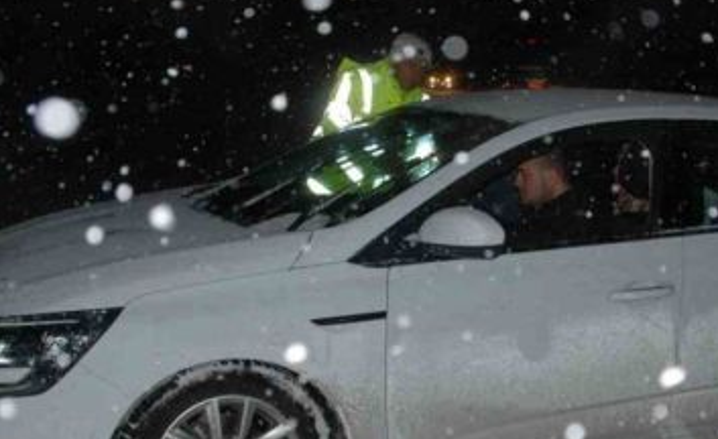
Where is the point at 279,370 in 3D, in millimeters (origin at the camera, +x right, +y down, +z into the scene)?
(-256, 494, 4201)

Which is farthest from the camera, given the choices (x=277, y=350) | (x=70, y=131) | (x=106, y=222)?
(x=70, y=131)

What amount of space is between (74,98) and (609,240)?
2128 centimetres

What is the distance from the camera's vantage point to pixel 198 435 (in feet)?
13.8

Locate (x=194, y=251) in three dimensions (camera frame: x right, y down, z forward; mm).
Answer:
(-545, 104, 4309)

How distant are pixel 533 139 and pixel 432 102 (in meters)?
1.02

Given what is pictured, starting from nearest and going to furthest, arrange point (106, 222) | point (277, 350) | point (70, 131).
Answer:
point (277, 350)
point (106, 222)
point (70, 131)

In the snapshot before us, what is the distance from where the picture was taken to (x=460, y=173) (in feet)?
14.5

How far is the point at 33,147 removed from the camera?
738 inches

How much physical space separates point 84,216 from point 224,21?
3157cm

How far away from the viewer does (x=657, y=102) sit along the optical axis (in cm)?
478

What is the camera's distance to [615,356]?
4.43 meters

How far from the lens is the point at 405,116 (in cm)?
540

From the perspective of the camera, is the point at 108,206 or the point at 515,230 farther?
the point at 108,206

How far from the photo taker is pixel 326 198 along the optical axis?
4.72 m

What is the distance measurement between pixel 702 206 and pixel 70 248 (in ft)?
7.56

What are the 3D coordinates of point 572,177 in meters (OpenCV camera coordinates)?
(0.78, -0.15, 4.59)

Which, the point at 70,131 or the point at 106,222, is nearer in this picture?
the point at 106,222

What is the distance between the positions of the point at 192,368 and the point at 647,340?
1.59m

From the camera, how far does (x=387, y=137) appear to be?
5164 mm

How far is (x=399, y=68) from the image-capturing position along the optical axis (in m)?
6.99

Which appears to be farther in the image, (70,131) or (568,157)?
(70,131)

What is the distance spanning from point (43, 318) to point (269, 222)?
0.87 meters
